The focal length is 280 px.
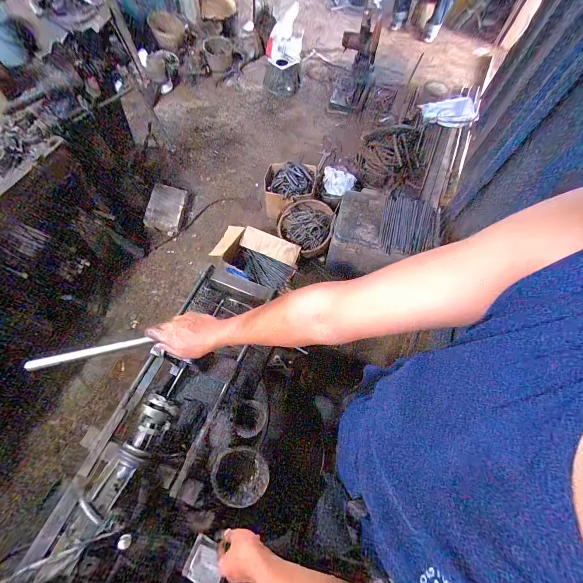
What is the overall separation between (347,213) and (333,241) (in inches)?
6.12

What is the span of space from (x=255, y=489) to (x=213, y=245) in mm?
1377

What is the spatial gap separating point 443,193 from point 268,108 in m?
1.576

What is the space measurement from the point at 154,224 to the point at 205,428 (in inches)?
53.16

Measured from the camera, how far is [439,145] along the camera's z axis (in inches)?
82.48

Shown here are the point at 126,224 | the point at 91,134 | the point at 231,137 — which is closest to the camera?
the point at 91,134

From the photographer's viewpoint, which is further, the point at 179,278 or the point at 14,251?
the point at 179,278

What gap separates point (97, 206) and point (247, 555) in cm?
153.6

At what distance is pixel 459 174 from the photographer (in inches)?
79.06

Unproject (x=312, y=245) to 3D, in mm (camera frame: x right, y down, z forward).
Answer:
(113, -249, 1528)

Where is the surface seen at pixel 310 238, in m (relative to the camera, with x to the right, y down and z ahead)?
(0.105, -0.287, 1.529)

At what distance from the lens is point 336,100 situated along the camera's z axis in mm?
2086

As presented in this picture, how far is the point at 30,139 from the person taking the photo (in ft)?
3.646

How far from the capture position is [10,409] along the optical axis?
45.07 inches

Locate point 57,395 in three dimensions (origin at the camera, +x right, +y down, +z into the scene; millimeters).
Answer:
(-1008, 447, 1216)

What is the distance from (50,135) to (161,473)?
53.17 inches

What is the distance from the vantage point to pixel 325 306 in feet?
1.187

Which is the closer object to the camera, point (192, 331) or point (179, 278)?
point (192, 331)

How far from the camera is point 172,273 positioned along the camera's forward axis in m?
1.592

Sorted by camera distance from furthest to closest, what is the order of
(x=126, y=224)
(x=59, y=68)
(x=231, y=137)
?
1. (x=231, y=137)
2. (x=126, y=224)
3. (x=59, y=68)

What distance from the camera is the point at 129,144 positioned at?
4.928 feet

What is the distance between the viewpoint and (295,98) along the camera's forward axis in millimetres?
2455

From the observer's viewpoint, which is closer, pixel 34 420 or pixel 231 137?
pixel 34 420
